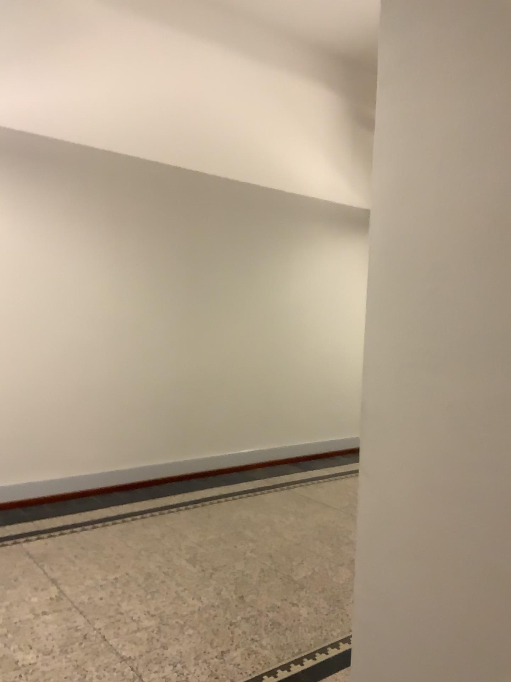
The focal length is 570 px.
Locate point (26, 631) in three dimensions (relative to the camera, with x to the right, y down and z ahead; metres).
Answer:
(-1.11, 1.44, 2.78)

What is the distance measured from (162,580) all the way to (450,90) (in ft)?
9.63

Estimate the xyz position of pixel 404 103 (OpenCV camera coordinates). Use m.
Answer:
(0.48, -0.73, 1.82)

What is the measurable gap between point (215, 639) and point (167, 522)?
1.56 m

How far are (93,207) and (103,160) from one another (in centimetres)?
44

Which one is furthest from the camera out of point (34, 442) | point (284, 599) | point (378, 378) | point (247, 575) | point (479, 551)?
point (34, 442)

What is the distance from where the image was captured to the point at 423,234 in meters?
1.75

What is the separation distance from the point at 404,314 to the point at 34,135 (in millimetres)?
3869

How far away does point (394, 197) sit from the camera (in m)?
1.84

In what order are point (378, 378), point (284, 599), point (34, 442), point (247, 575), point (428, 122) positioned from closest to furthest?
point (428, 122) → point (378, 378) → point (284, 599) → point (247, 575) → point (34, 442)

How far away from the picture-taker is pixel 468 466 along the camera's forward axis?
5.26 feet

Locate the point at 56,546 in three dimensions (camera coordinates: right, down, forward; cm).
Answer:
(-131, 140, 376)

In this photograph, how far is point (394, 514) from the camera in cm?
181

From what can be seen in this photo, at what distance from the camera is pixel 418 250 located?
1.77m

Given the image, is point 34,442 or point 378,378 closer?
point 378,378

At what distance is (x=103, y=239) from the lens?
499cm

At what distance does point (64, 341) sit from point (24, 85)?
2042 mm

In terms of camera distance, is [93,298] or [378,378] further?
[93,298]

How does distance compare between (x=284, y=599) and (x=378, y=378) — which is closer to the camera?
(x=378, y=378)

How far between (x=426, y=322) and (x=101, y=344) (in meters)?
3.74

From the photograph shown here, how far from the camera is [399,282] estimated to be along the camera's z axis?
182 cm

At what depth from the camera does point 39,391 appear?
4.69m

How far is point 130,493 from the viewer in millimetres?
4930
